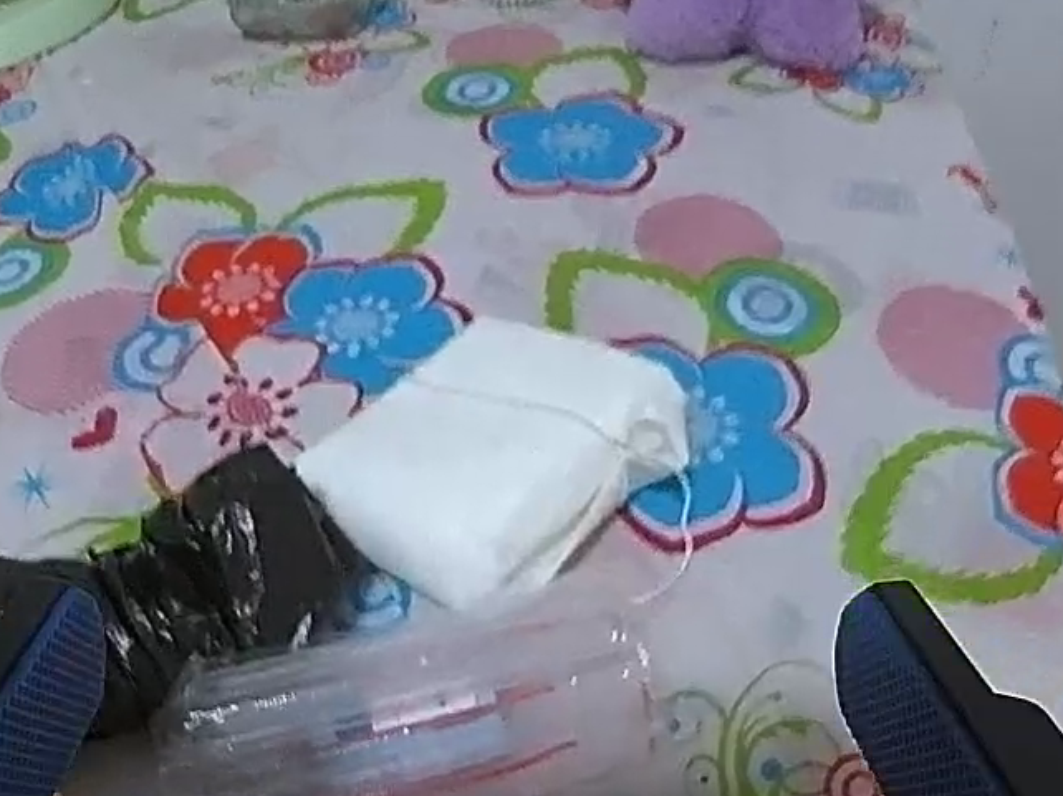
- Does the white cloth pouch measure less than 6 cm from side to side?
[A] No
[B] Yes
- A
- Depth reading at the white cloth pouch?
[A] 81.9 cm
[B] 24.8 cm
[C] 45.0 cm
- B
